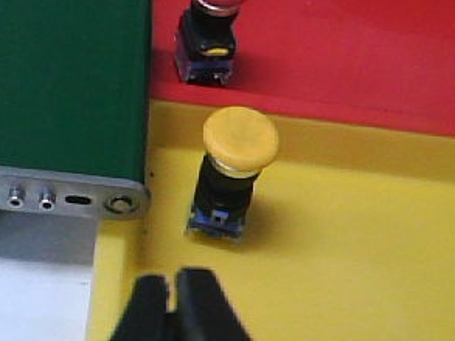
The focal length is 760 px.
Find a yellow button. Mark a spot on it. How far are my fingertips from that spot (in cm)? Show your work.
Where the fingertips would meet: pixel (193, 333), depth ≈ 11.7 cm
Yellow button: pixel (238, 134), depth ≈ 36.3 cm
Forward = object depth - fingertip depth = 36.3 - 11.7 = 24.6 cm
Right of the fingertips ≈ 2.8 cm
Down from the fingertips ≈ -2.7 cm
Total distance = √(forward² + right² + down²) = √(24.6² + 2.8² + (-2.7)²) = 24.9 cm
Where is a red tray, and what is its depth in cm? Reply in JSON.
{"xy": [404, 11], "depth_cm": 56.6}
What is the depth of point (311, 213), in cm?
43.4
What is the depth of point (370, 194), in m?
0.449
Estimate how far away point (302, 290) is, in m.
0.401
